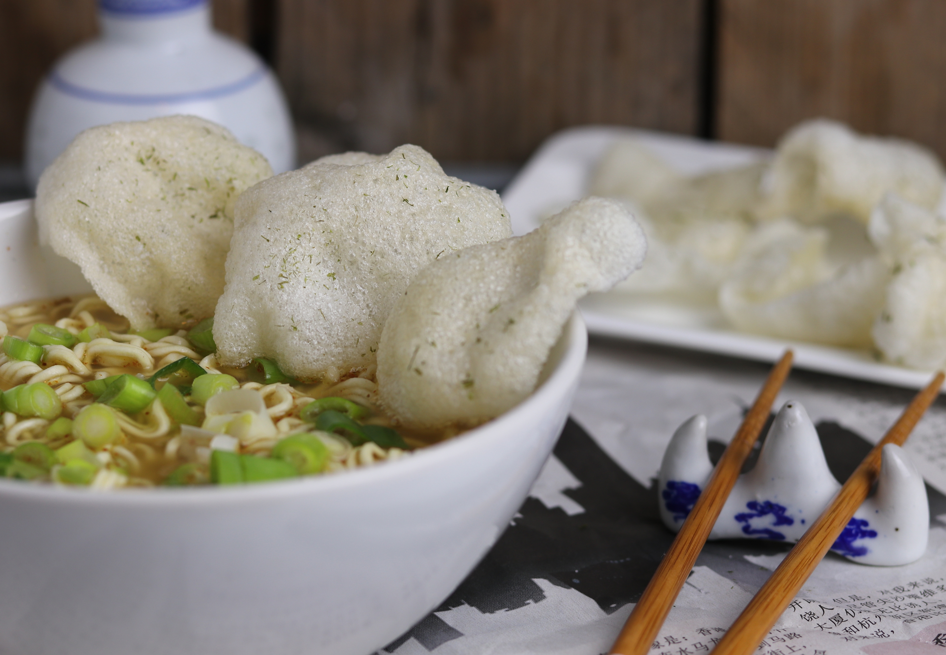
1. Distance of point (177, 17) from camera < 100 centimeters?
Yes.
2. Which is closer: the chopstick rest located at (799, 493), point (240, 77)?
It's the chopstick rest located at (799, 493).
3. Say the depth of point (373, 234). Roughly is fine.
Estimated at 33 centimeters.
4. What's the depth of point (463, 319) in this frame? Roughly is fine.
That's 31 centimeters.
5. What is the Euclidean distance between the chopstick rest located at (799, 493) and point (177, 17)? Roughly is fine.
Straight line: 29 centimeters.
